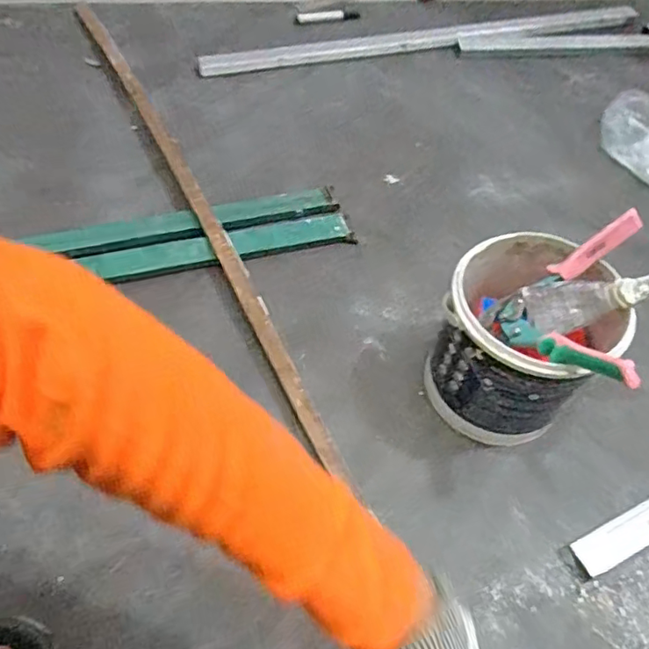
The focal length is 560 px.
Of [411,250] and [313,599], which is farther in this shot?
[411,250]

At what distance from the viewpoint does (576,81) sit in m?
1.120

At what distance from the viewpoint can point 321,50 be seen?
1.129m

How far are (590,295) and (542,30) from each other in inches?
33.07

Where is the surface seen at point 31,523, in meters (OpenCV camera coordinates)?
(-0.332, 0.226, 0.621)

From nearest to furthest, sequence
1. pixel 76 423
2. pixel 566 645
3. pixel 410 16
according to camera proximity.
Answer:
1. pixel 76 423
2. pixel 566 645
3. pixel 410 16

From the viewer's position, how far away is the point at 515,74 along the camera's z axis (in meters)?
1.130

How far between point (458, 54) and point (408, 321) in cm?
68.3

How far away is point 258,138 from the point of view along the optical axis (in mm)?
1028

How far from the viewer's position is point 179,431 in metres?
0.235

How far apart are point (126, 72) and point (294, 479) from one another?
3.498 feet

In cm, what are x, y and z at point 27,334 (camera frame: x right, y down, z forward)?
(-11.1, 0.4, 20.9)

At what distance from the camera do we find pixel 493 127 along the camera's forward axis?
1033mm

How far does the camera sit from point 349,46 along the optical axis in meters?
1.132

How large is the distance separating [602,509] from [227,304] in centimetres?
55.6

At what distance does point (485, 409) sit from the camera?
636 mm

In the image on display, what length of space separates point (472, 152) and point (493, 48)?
0.328 metres

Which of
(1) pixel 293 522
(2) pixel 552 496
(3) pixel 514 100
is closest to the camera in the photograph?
(1) pixel 293 522

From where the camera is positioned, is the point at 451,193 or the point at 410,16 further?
the point at 410,16

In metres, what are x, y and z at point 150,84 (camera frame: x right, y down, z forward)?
(-0.337, -0.463, 1.098)

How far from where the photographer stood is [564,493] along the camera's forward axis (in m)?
0.644

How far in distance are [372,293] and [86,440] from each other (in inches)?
24.23
